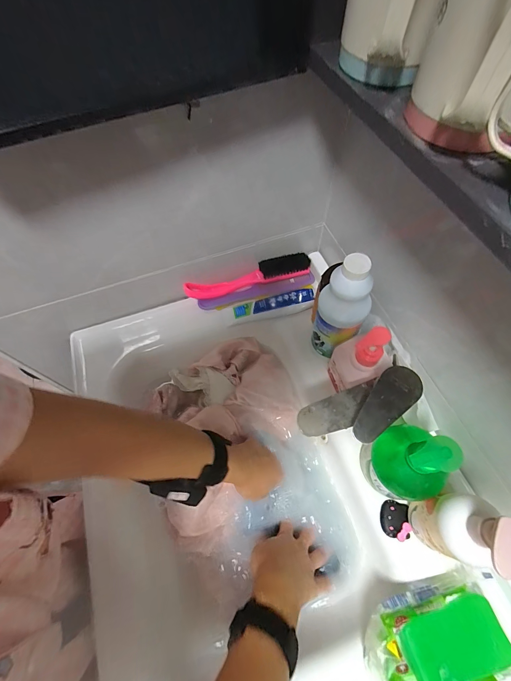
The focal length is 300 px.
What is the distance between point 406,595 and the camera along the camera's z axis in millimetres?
339

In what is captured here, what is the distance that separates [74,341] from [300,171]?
449mm

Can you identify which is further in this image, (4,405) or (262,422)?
(262,422)

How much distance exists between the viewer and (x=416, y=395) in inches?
12.37

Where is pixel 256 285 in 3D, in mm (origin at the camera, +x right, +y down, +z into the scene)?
(1, -101, 550)

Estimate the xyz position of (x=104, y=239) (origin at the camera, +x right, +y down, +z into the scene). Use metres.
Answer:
(-0.196, -0.132, 0.392)

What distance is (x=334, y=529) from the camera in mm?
434

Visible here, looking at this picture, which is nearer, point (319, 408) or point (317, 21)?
point (317, 21)

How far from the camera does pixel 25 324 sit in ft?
1.569

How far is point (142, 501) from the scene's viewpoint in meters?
0.420

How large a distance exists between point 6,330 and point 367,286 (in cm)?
53.5

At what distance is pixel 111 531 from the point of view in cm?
39.1

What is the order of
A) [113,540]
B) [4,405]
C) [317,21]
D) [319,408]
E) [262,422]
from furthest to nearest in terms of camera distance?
1. [262,422]
2. [113,540]
3. [319,408]
4. [317,21]
5. [4,405]

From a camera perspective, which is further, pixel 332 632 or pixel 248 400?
pixel 248 400

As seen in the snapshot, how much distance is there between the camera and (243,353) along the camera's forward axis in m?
0.544

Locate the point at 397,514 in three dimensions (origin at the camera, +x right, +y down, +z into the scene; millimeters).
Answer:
(182, 222, 386)

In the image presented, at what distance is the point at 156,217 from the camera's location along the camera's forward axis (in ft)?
1.273

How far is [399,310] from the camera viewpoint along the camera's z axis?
0.411 m

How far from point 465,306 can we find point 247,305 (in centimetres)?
31.3

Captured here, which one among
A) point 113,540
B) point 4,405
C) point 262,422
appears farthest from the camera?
point 262,422

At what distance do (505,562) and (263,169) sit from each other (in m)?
0.456

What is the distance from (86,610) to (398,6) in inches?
23.34

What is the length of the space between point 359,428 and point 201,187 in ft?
1.090
